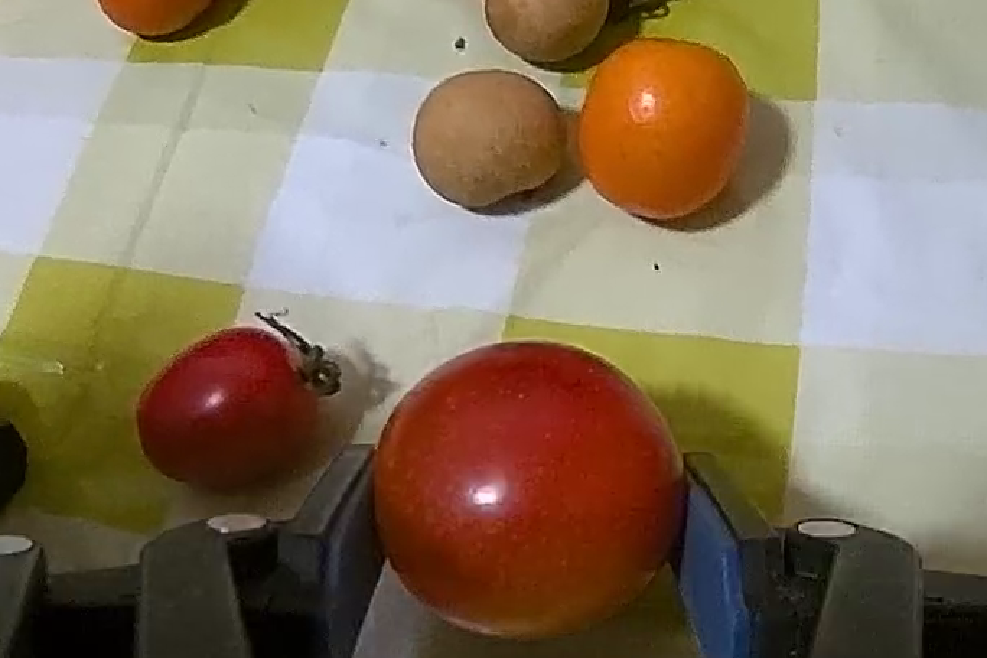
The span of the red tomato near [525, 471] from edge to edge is 3.7 cm.
